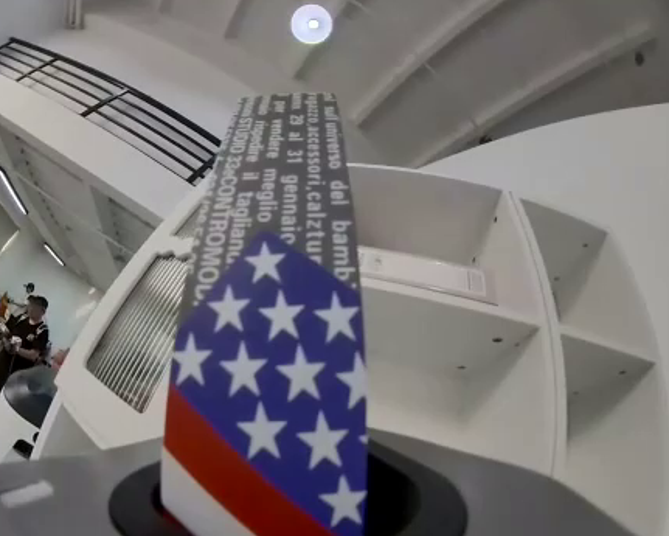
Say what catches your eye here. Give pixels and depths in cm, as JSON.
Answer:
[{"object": "book", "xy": [272, 382], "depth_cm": 4.7}]

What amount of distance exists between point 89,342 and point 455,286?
569mm

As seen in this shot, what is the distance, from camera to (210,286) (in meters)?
0.059

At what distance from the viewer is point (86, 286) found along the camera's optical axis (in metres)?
3.590

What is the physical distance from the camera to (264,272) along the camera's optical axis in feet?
0.205

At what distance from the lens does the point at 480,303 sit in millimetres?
288

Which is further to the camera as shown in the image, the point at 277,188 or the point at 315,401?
the point at 277,188

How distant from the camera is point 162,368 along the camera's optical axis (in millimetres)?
228

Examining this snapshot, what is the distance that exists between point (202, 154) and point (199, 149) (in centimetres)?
7.8

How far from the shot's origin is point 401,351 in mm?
422

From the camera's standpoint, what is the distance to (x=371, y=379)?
45.3cm

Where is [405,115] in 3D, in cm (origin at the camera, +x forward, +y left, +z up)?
(358.1, -119.5, 244.6)

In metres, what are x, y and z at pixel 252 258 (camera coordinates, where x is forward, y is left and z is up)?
(0.065, 0.023, 0.003)

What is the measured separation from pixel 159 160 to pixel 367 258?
2.833 m

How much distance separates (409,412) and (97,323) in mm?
606

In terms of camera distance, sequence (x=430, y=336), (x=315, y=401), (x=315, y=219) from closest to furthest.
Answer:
1. (x=315, y=401)
2. (x=315, y=219)
3. (x=430, y=336)

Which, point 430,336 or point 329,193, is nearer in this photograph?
point 329,193

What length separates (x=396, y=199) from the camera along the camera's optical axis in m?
0.553
